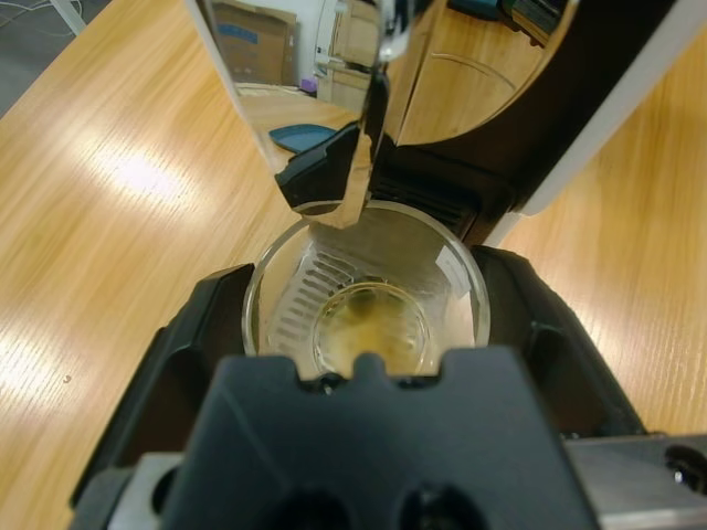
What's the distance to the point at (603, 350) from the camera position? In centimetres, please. Roughly 19.3 cm
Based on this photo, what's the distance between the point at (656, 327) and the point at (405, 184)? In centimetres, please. Roughly 19.6 cm
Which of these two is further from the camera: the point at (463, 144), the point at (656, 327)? The point at (656, 327)
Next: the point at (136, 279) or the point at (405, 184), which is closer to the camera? The point at (405, 184)
